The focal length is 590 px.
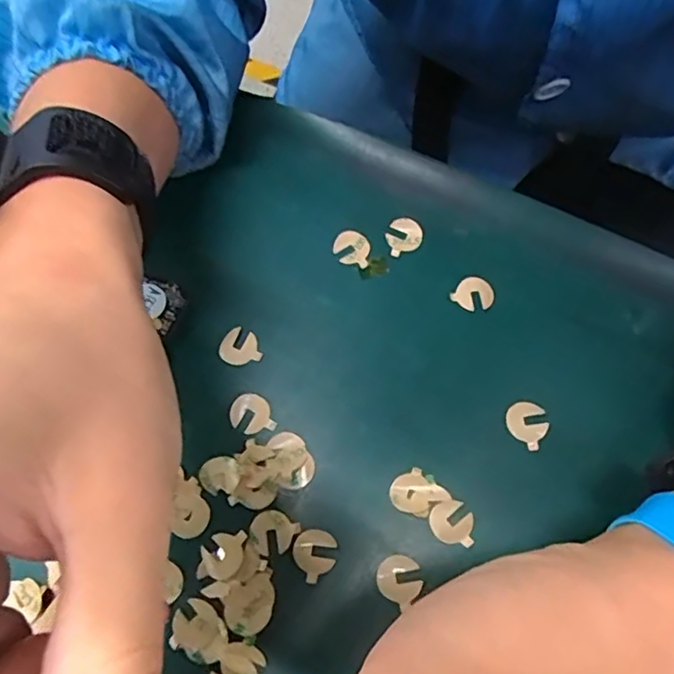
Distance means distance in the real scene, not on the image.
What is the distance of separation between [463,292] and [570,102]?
0.489 ft

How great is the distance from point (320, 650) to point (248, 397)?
4.14 inches

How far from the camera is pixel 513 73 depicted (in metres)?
0.31

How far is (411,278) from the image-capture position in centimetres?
28.7

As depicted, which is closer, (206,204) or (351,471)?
(351,471)

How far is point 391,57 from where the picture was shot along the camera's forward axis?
46.2 centimetres

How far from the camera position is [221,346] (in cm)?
27.3

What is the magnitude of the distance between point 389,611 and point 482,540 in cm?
4.6

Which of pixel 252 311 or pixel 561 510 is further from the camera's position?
pixel 252 311

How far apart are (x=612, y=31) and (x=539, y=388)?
0.16 metres

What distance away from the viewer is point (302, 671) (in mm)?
223

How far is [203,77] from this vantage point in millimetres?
262

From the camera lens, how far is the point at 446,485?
25.0 cm

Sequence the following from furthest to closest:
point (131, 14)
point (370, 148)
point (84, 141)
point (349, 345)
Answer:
point (370, 148) → point (349, 345) → point (131, 14) → point (84, 141)

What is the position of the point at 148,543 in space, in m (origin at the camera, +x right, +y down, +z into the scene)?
(-0.040, 0.044, 0.127)

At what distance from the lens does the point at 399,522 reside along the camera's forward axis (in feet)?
0.80

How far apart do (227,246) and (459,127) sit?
0.26 meters

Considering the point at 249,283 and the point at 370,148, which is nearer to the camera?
the point at 249,283

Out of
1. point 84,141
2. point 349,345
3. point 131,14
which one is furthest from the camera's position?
point 349,345

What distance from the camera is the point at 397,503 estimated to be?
247 millimetres

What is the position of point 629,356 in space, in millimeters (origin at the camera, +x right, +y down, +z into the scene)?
(134, 9, 272)

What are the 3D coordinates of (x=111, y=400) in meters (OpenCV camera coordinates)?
(-0.051, 0.014, 0.135)

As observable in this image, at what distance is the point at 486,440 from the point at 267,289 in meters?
0.12
